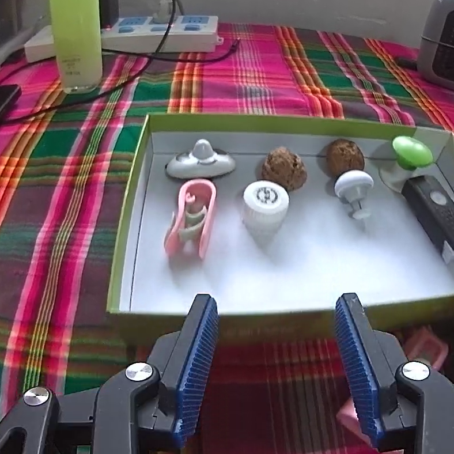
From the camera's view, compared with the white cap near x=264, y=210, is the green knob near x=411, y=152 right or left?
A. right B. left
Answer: A. right
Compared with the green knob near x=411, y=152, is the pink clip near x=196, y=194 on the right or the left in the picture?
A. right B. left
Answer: B. left
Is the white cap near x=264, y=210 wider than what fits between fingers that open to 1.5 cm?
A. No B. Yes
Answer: B. Yes
